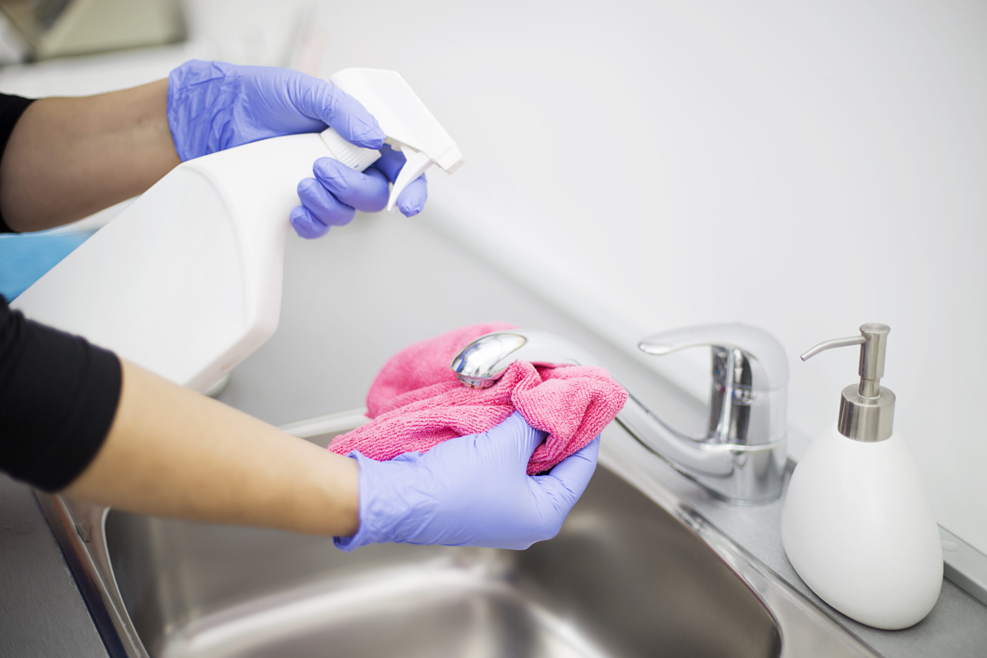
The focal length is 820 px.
sensor-to-pink microfiber cloth at pixel [462, 411] distance (mm) ... 484
sensor-to-purple nitrile glove at pixel [470, 492] distance (mm) ... 442
sensor-to-white spray bottle at pixel [220, 242] distance (mm) ... 535
